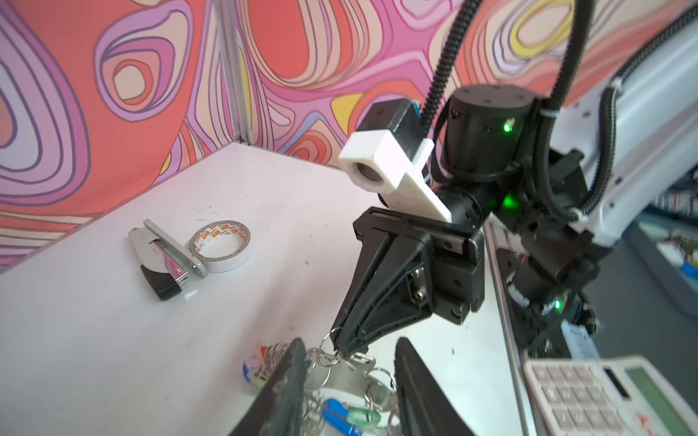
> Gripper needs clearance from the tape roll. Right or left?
right
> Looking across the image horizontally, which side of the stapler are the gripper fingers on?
right
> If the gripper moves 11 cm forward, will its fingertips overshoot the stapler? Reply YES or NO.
NO
